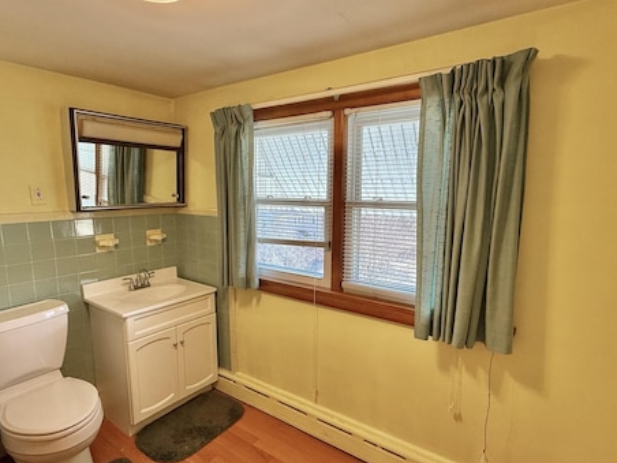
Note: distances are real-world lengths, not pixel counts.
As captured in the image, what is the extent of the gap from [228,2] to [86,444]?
6.48 ft

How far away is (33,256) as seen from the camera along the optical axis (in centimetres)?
208

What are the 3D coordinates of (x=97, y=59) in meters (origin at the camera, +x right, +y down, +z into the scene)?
(-1.10, -0.90, 1.91)

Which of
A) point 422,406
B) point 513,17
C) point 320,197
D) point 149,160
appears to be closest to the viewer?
point 513,17

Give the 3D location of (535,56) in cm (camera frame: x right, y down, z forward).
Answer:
(87, -66, 132)

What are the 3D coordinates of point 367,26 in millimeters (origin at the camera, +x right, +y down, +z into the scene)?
(255, -861, 1493)

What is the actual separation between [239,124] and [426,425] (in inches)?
78.0

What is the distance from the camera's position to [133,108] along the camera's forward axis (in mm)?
2515

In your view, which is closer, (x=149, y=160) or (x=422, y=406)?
(x=422, y=406)

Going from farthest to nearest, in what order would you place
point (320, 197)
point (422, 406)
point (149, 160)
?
1. point (149, 160)
2. point (320, 197)
3. point (422, 406)

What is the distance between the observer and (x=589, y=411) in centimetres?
132

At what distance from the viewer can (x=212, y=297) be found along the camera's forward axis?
2513 millimetres

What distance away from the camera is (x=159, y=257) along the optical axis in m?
2.70

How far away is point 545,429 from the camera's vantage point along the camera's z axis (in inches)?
55.6

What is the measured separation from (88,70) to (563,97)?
2.40 m

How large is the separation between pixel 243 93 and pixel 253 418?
2111 millimetres

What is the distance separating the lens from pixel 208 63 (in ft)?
6.43

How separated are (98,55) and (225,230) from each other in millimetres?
1146

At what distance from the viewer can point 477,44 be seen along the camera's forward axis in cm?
146

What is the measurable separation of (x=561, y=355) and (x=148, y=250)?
2559 mm

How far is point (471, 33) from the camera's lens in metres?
1.47

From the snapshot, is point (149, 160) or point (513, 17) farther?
point (149, 160)

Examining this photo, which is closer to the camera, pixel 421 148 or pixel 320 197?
pixel 421 148
